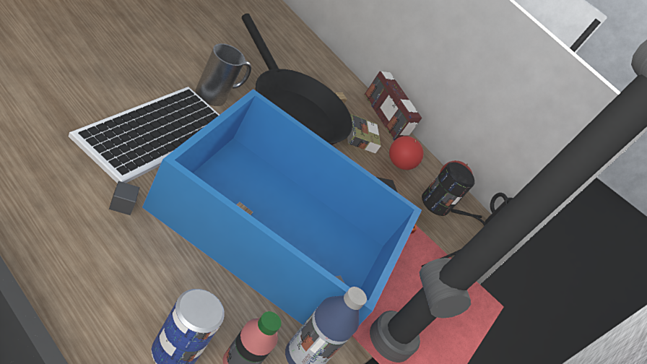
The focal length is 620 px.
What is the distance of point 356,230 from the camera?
4.069ft

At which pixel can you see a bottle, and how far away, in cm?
(254, 340), 85.1 cm

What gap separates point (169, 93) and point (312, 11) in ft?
2.253

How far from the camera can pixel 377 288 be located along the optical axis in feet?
3.233

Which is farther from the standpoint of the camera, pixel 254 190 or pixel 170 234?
pixel 254 190

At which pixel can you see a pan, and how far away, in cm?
(301, 95), 147.7 cm

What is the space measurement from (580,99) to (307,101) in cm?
61.9

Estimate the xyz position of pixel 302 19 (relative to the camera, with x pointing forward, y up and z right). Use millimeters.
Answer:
(1839, 484, -63)

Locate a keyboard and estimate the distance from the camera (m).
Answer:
(144, 133), 1.134 m

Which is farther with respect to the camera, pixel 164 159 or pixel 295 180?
pixel 295 180

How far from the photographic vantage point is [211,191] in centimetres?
96.2

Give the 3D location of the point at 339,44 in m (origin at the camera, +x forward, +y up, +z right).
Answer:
(1.774, 0.394, 0.047)

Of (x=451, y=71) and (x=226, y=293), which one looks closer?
(x=226, y=293)

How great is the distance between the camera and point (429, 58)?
160.1 cm

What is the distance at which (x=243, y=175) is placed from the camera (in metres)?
1.197

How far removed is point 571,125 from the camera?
4.633 ft

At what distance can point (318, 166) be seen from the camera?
121.2 cm

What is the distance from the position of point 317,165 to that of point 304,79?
0.335 meters

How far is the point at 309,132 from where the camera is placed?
3.893 feet

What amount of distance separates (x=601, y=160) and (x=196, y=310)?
54.8cm
